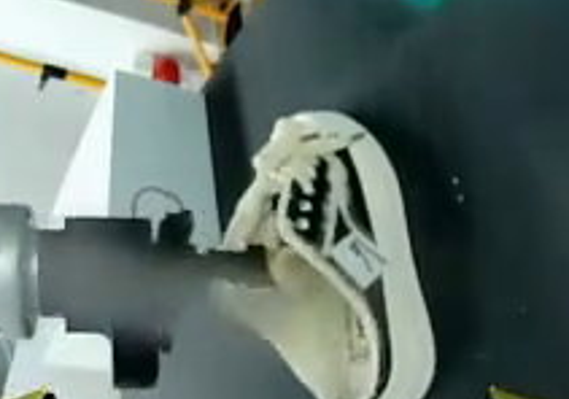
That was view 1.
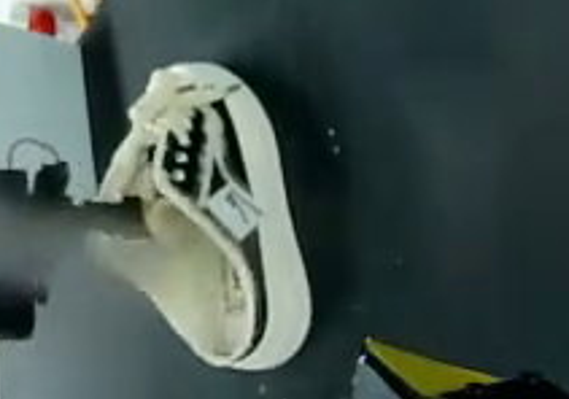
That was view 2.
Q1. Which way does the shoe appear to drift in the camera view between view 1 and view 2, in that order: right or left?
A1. Left.

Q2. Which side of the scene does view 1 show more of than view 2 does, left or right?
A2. Left.

